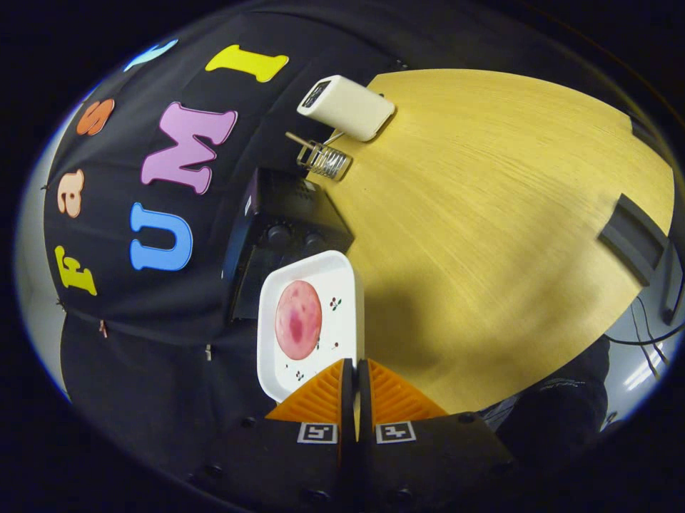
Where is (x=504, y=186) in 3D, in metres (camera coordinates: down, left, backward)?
(-0.094, -0.180, -0.205)

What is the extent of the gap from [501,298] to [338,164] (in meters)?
0.45

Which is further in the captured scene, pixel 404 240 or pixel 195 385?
pixel 195 385

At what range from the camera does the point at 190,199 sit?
730 millimetres

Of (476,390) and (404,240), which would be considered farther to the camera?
(404,240)

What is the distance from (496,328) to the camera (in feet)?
0.61

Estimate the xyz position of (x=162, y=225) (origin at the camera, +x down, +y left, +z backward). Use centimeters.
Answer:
(-15.3, 73.6, -73.3)

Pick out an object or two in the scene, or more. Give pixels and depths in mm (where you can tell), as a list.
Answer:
- white square plate (336, 334)
- wooden table (488, 229): 218 mm
- small wire rack (323, 159)
- black toaster oven (286, 229): 345 mm
- dark bar (635, 239)

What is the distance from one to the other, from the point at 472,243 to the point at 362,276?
19.8 centimetres

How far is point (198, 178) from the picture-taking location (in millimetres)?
696

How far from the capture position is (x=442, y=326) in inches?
9.47

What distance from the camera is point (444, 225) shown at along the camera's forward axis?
0.27 meters

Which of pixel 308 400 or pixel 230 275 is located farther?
pixel 230 275

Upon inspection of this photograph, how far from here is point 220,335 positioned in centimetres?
104.6

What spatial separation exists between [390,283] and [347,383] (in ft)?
0.77

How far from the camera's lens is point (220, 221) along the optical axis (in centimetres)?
83.6

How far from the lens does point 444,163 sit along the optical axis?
286 mm

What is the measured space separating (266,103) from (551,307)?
93.2cm
